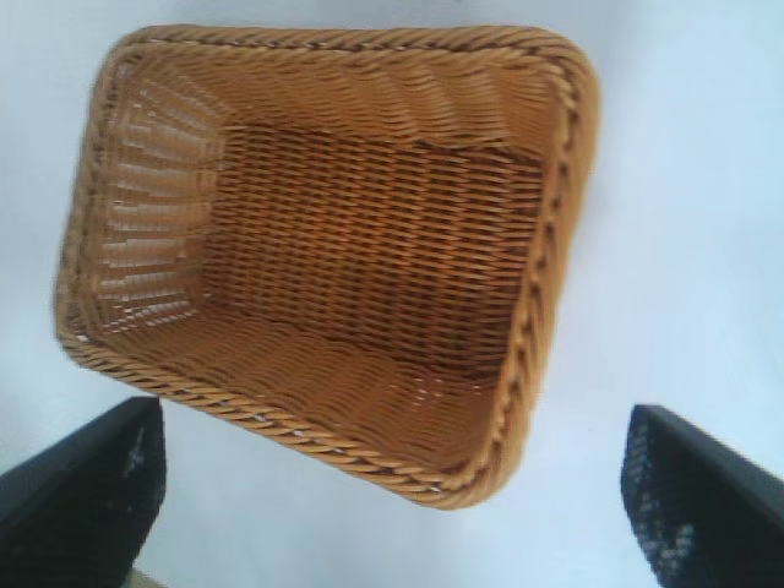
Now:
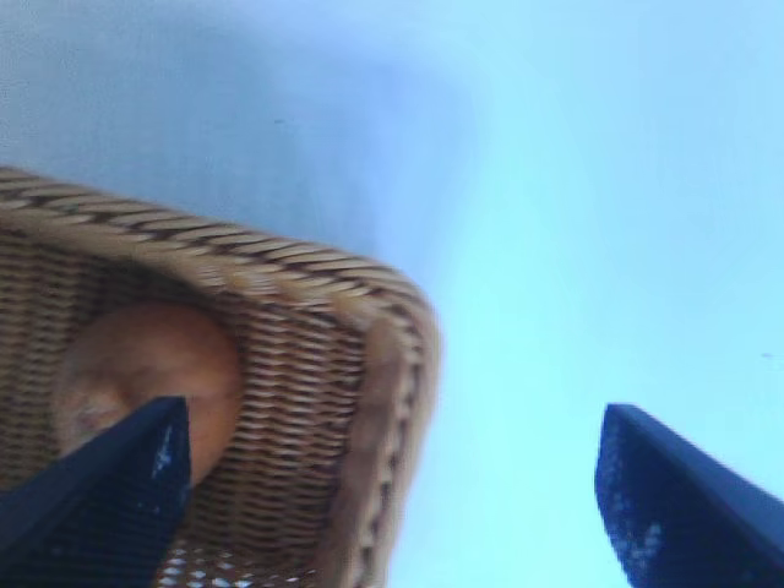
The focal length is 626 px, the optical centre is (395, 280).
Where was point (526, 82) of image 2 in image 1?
out of view
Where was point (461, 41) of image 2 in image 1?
out of view
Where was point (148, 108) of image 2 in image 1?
out of view
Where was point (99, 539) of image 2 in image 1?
on the gripper
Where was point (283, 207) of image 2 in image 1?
hidden
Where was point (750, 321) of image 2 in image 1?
out of view
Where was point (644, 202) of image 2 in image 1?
out of view
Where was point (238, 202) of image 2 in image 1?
hidden
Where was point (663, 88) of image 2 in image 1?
out of view
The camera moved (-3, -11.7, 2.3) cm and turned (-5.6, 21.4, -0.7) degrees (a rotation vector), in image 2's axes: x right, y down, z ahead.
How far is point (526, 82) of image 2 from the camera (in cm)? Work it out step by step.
Same point in image 1: out of view, so can't triangulate
Depth ≈ 30.0 cm
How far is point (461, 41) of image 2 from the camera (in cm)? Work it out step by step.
Same point in image 1: out of view, so can't triangulate
Depth ≈ 30.0 cm
